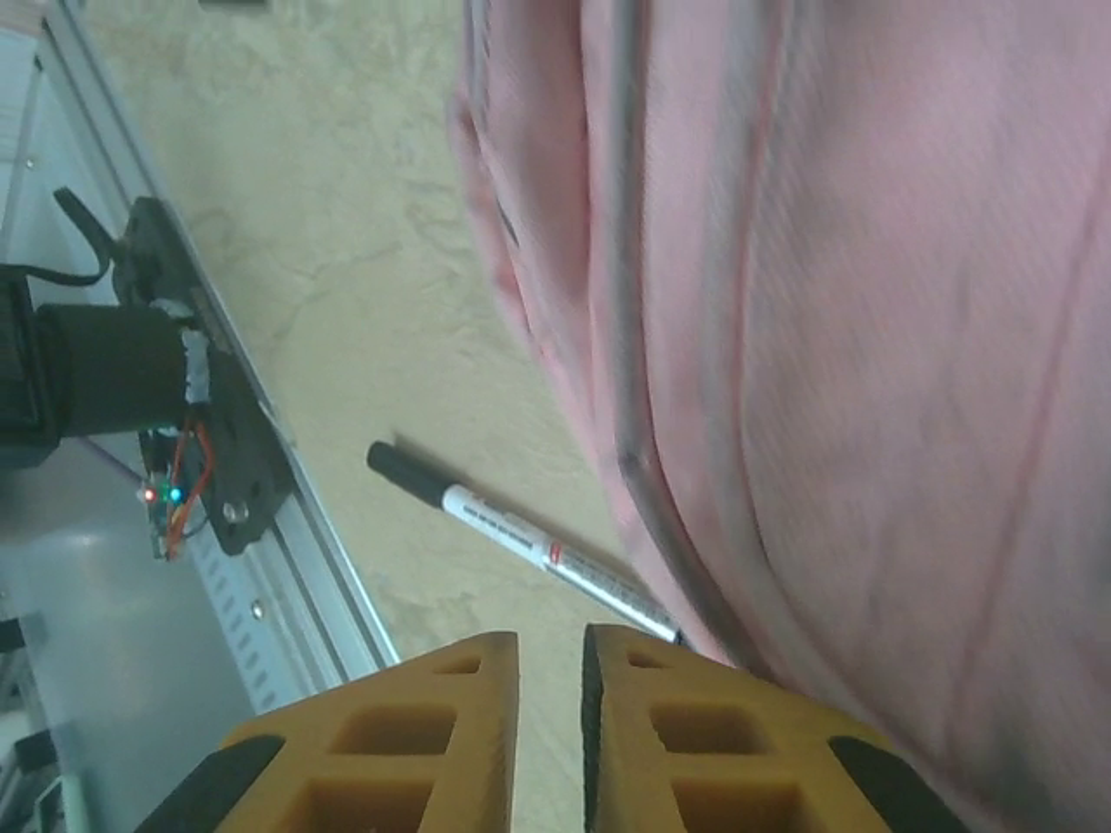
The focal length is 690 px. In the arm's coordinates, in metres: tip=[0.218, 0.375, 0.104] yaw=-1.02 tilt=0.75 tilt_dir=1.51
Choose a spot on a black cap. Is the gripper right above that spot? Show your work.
Black cap: pixel (408, 472)
Going straight down, the gripper lands at: (696, 581)
Offset right in the picture: about -0.136 m
Offset up in the picture: about 0.002 m
Picture right, in the arm's axes = (cos(yaw), sin(yaw)) = (cos(-1.02), sin(-1.02)) = (0.523, -0.852)
Picture up, in the arm's axes = (-sin(yaw), cos(yaw)) = (0.852, 0.523)
Move = offset right * picture right + offset up * picture up = -0.136 * (0.523, -0.852) + 0.002 * (0.852, 0.523) = (-0.069, 0.117) m
Goal = tip + move = (0.218, 0.375) + (-0.069, 0.117) = (0.149, 0.492) m
Length of the move = sqrt((-0.069)^2 + 0.117^2) = 0.136 m
Lined up (within 0.02 m)? 0.136 >= 0.02, so no
